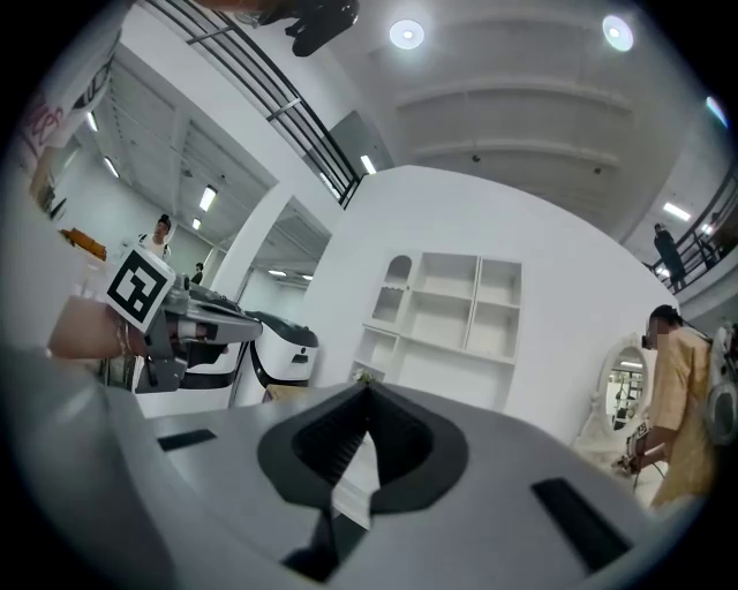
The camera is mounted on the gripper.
<question>What's the distance from my viewpoint to point (479,356)?</question>
<answer>2.7 feet</answer>
<question>What depth would a depth sensor at the camera report for point (437,231)?</question>
<answer>5.0 feet</answer>
<question>I'd like the distance from the camera to point (348,323).</question>
<answer>5.2 feet</answer>
<question>How far is point (437,261) from where the picture was taken?</question>
<answer>4.2 feet</answer>
<question>Which one is less deep in the scene, point (359,169) or point (361,335)?</question>
<answer>point (361,335)</answer>
<question>How far does point (384,341) lie from the point of view of this shot?</question>
<answer>4.5 feet</answer>
